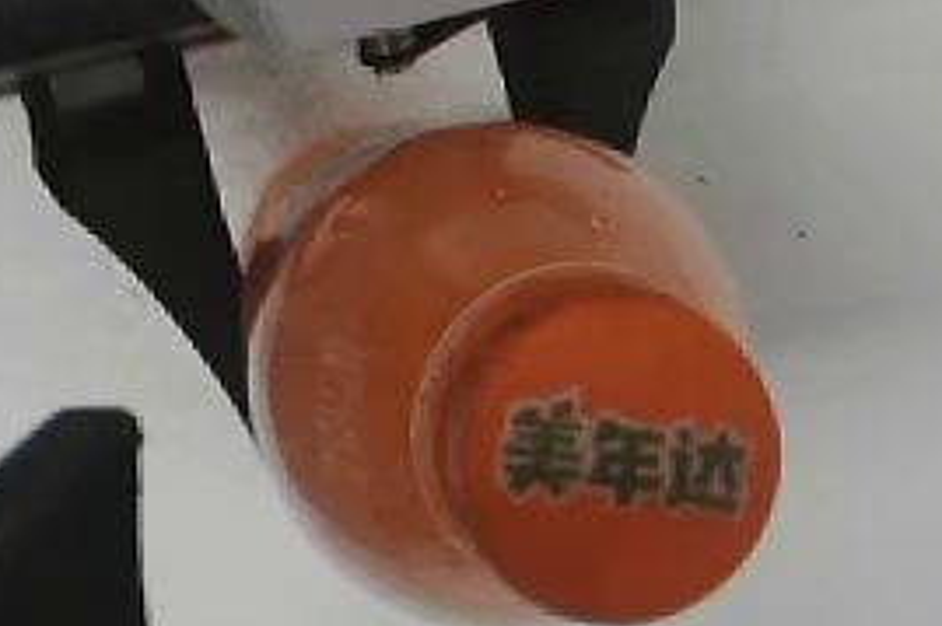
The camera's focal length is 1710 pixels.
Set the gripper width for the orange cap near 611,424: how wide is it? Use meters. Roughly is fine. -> 0.03 meters.
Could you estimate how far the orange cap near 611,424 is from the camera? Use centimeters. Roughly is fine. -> 14 centimeters.
